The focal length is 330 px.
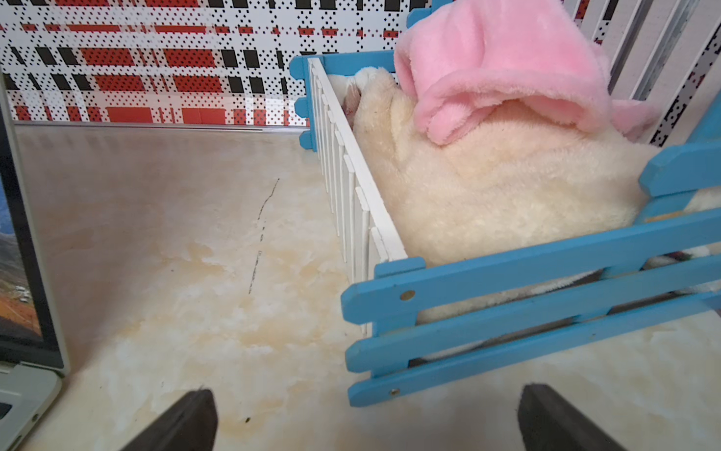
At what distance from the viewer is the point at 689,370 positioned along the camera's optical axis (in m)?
0.197

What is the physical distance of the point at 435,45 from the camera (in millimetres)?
235

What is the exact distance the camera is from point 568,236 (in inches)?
6.11

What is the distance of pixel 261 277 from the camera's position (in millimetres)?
253

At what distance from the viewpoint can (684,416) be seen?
0.585ft

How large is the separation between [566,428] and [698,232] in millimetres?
133

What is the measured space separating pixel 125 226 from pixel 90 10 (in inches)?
12.03

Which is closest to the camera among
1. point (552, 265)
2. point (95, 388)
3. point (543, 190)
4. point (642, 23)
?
point (552, 265)

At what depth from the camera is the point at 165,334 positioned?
21.8 cm

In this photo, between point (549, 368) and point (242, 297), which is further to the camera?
point (242, 297)

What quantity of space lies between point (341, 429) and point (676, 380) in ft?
0.656

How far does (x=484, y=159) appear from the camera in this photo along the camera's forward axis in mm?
214

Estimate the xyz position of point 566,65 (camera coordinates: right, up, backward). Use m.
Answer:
(0.118, 0.085, -0.186)

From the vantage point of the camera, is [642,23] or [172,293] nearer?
[172,293]

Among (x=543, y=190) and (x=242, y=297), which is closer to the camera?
(x=543, y=190)

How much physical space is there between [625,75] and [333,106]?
0.819 ft

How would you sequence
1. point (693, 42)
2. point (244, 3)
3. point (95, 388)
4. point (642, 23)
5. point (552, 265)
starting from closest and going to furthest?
1. point (552, 265)
2. point (95, 388)
3. point (693, 42)
4. point (642, 23)
5. point (244, 3)

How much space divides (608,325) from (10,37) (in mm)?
718

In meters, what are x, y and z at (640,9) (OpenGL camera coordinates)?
(0.227, 0.164, -0.264)

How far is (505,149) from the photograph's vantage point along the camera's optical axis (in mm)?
214

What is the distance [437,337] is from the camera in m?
0.155

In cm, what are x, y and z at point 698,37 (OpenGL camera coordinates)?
(23.6, 12.2, -22.6)

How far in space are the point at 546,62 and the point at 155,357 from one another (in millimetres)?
289
